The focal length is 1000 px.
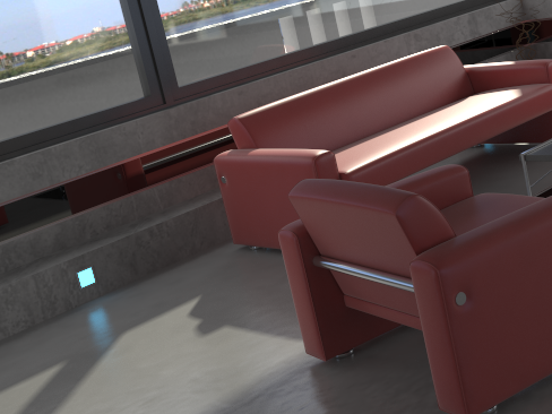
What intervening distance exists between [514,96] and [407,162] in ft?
4.22

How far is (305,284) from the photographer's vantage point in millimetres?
4481

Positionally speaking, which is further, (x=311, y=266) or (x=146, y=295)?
(x=146, y=295)

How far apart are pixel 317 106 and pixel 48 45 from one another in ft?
6.10

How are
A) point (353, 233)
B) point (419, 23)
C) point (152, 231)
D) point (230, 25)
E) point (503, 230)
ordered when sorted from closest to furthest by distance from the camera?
point (503, 230) → point (353, 233) → point (152, 231) → point (230, 25) → point (419, 23)

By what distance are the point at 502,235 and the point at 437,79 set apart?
4145 mm

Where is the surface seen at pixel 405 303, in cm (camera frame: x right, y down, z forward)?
(53, 40, 410)

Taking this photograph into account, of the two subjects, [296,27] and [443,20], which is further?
[443,20]

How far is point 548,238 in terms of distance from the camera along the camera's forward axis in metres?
3.81

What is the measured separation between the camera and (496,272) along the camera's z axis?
3688mm

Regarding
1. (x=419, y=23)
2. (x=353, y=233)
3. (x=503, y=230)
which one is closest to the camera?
(x=503, y=230)

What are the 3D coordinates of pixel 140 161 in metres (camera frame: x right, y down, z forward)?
(-0.94, -0.32, 7.06)

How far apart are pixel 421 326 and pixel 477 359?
16.9 inches

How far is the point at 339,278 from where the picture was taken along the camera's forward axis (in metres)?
4.48

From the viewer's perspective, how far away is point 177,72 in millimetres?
7391

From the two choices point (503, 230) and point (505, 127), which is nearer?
point (503, 230)

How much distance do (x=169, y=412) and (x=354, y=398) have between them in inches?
34.3

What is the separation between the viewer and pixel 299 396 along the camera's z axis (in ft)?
14.3

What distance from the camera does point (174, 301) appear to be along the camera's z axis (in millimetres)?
6069

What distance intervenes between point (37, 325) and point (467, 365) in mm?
3360

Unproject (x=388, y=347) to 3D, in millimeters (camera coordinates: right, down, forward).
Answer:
(522, 650, 4645)

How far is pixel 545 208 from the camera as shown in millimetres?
3863

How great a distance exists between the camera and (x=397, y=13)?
883 centimetres
